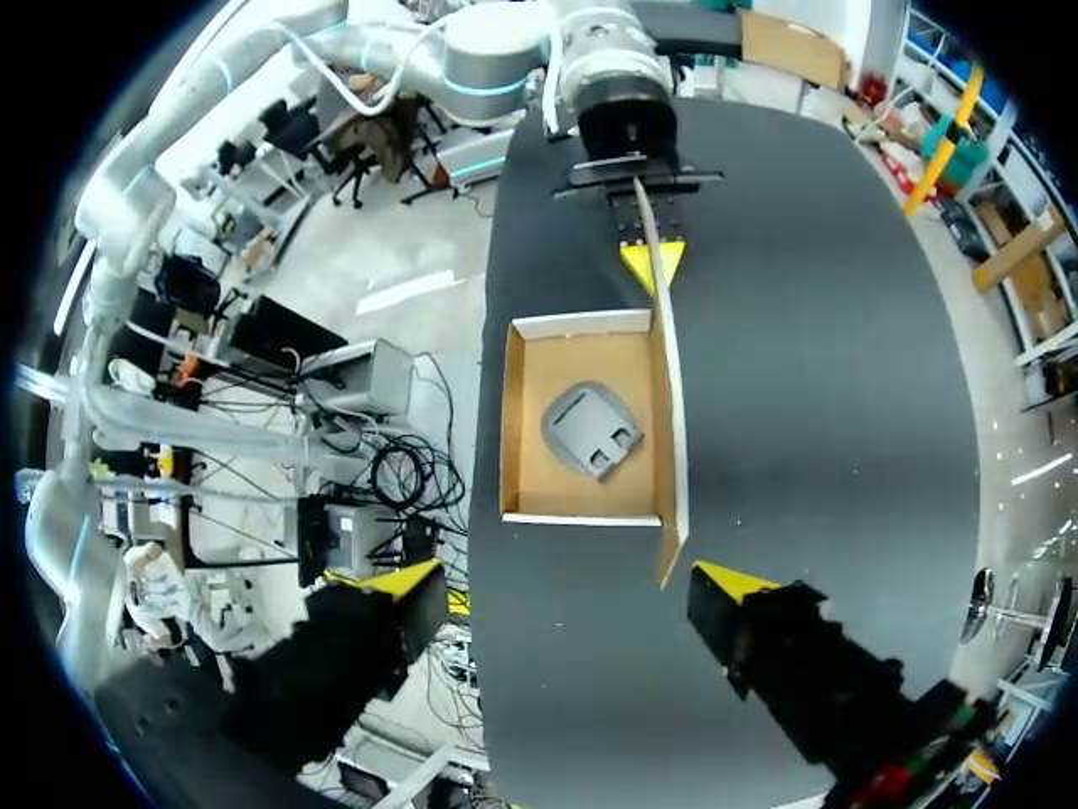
Not the length, the width: how wide is the phone stand at (593, 432)? A rough figure will do.
The phone stand at (593, 432) has a width of 9 cm.
How far from the camera would you say the phone stand at (593, 432) is? A rough figure will do.
Along the camera's viewing axis, the phone stand at (593, 432) is 33 cm out.
Please report the distance between the lens and the open tray at (507, 422). A rough figure will do.
Measured from the camera, the open tray at (507, 422) is 34 cm away.
